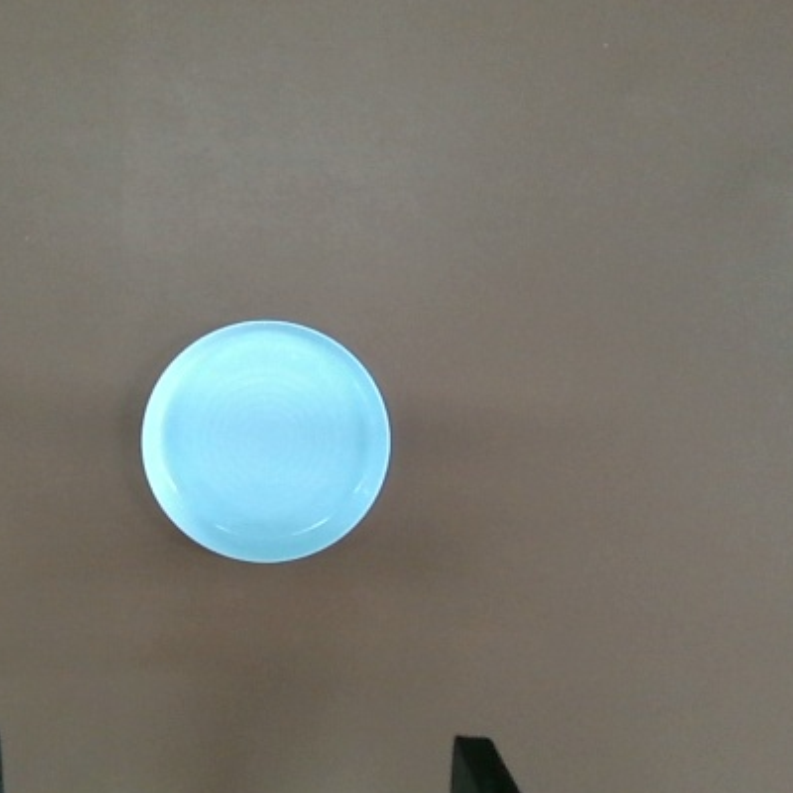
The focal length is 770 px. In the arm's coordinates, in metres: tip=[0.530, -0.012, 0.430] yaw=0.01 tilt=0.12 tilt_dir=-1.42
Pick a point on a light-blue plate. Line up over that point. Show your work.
Light-blue plate: pixel (264, 421)
Going straight down, the gripper lands at: (254, 424)
Error right in the picture ~ 0.008 m
Error up in the picture ~ 0.002 m
Picture right, in the arm's axes = (cos(yaw), sin(yaw)) = (cos(0.01), sin(0.01)) = (1.000, 0.010)
Picture up, in the arm's axes = (-sin(yaw), cos(yaw)) = (-0.010, 1.000)
Move = error right * picture right + error up * picture up = 0.008 * (1.000, 0.010) + 0.002 * (-0.010, 1.000) = (0.008, 0.002) m
Goal = tip + move = (0.530, -0.012) + (0.008, 0.002) = (0.538, -0.010) m
Length of the move = sqrt(0.008**2 + 0.002**2) = 0.008 m
Lined up already (within 0.02 m)? 0.008 < 0.02, so yes
